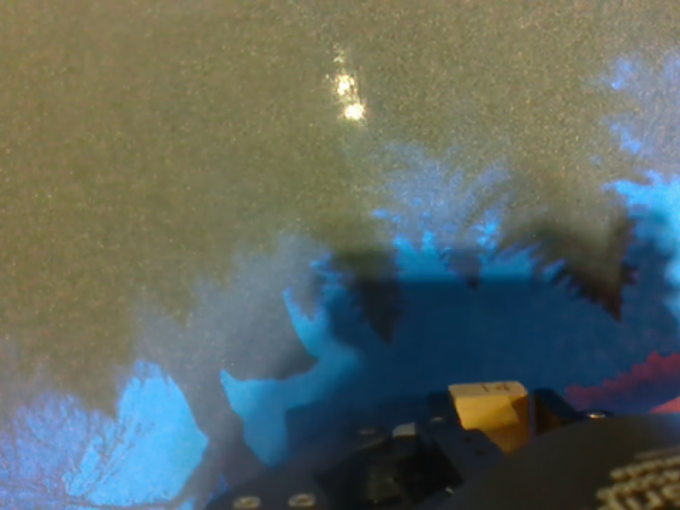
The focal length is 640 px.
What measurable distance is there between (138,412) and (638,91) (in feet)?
0.731

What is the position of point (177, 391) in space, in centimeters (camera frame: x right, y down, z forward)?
(-6.0, 5.1, 24.5)

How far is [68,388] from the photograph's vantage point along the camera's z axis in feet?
0.804

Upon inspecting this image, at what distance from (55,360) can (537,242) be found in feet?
0.606

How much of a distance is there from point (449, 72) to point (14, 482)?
0.728 ft

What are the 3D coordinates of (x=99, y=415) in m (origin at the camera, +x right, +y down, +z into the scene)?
(-0.089, 0.060, 0.246)

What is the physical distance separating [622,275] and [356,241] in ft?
0.343

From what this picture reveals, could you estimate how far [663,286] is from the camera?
0.243 m

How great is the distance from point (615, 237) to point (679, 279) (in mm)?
31

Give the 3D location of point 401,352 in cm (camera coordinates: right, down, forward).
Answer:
(2.4, 3.7, 24.5)

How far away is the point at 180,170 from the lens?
0.236m

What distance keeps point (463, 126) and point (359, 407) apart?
0.373 feet

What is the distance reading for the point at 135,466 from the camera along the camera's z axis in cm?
24.8

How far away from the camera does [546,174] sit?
238 mm

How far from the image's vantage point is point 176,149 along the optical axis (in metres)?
0.235

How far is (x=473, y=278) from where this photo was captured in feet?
0.795

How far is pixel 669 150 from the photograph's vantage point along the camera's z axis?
0.237m

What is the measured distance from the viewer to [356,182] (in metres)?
0.237
